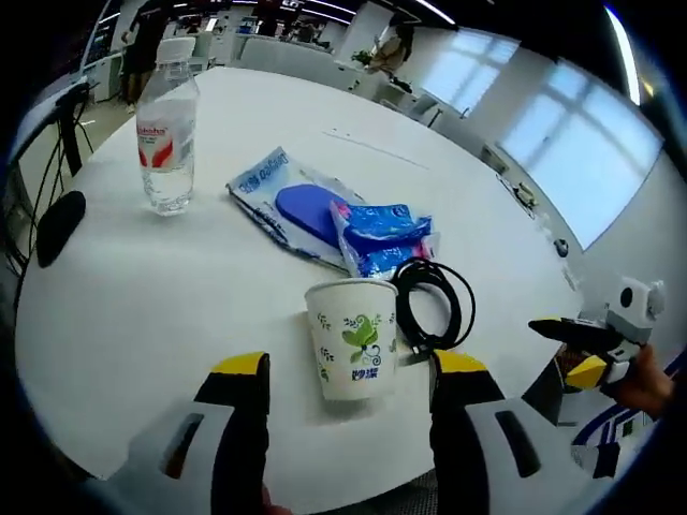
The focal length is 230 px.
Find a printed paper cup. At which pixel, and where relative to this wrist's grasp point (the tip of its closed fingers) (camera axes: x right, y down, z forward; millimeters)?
(351,338), offset (3, 1, 12)

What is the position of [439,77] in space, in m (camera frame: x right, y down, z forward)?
(1.592, -3.174, 2.873)

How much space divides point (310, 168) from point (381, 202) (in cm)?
12.2

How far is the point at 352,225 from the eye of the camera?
212 mm

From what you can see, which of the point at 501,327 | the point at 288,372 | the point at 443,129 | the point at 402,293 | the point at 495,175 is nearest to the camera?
the point at 288,372

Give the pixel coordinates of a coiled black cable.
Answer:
(433, 305)

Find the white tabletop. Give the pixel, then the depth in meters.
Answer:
(161, 311), 0.131 meters

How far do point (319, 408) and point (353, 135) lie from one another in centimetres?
52.7

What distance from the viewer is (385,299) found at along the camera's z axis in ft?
0.508

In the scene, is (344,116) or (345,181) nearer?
(345,181)

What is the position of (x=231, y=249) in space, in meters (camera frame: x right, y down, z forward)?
(-0.112, -0.006, 0.194)

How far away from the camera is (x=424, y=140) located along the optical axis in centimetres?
78.2

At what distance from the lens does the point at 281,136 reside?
354 mm

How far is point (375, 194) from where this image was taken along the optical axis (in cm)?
35.3

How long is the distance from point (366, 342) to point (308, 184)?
21.6 cm

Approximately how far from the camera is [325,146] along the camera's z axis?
391mm

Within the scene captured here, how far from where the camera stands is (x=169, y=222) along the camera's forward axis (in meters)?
0.176

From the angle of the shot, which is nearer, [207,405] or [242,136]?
[207,405]

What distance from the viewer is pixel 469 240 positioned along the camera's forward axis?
409mm

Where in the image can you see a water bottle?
(167, 140)

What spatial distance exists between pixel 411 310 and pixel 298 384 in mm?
131
